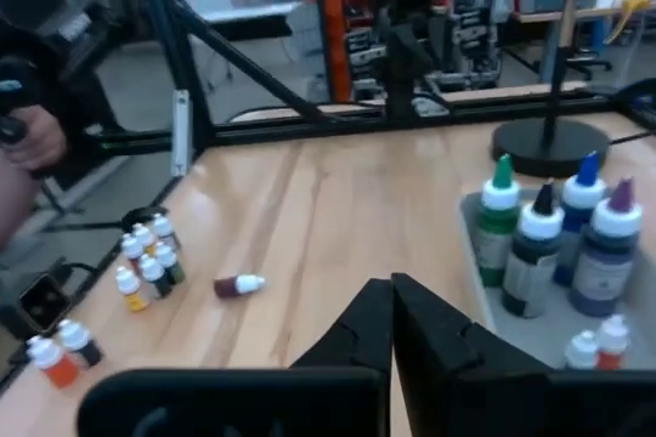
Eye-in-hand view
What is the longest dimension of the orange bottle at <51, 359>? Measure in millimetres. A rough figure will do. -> 50 mm
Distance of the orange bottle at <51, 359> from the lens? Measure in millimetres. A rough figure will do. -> 306 mm
